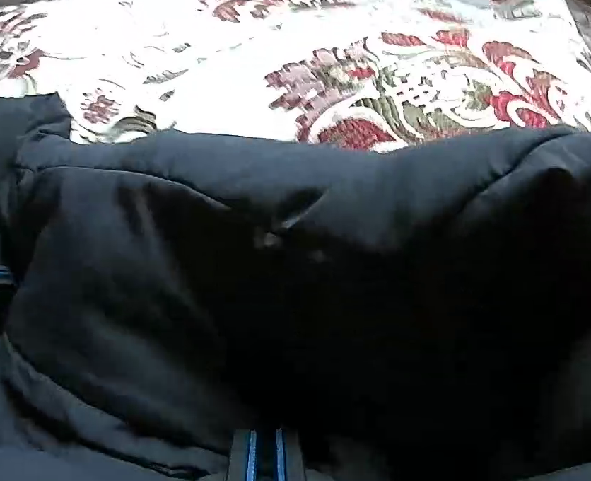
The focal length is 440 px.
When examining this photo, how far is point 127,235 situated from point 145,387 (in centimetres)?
4.5

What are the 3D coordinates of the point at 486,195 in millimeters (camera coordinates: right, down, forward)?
(40, -11, 85)

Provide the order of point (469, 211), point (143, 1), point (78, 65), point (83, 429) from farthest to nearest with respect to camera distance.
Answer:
point (143, 1) → point (78, 65) → point (83, 429) → point (469, 211)

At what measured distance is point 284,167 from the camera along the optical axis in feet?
0.364

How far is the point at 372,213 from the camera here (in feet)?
0.312

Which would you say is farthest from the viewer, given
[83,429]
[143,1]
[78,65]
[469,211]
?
[143,1]

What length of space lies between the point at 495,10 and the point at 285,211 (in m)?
0.376

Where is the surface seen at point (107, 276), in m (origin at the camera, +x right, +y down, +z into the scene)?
(-0.056, 0.009, 0.120)

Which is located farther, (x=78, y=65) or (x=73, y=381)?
(x=78, y=65)

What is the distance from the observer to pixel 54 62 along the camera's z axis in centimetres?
32.1

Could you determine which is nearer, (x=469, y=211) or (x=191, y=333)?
(x=469, y=211)

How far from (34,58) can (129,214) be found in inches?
12.71

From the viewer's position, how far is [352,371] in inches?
4.11

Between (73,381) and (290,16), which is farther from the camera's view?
(290,16)

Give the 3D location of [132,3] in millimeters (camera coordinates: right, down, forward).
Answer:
(-166, -266, 397)

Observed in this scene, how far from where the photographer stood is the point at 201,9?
1.230 feet

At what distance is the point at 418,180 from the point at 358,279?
0.026m

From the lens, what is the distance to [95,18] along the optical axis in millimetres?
368

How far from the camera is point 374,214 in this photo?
0.095 metres

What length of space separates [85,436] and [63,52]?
1.157 feet

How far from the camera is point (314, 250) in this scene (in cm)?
9.9

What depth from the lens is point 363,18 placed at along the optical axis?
33.7 cm

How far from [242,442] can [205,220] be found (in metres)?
0.057
